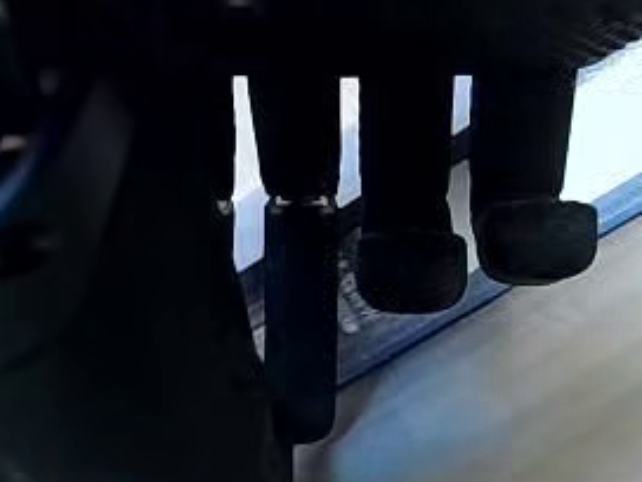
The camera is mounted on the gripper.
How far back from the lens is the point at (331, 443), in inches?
Maybe 5 inches.
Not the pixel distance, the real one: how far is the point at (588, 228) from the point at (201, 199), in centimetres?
About 7 centimetres, straight-line.
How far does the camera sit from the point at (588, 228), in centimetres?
It's about 11 centimetres away.
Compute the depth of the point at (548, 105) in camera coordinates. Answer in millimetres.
Estimated at 112 millimetres.
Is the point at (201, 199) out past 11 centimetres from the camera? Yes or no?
no
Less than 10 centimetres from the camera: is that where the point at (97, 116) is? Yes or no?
yes
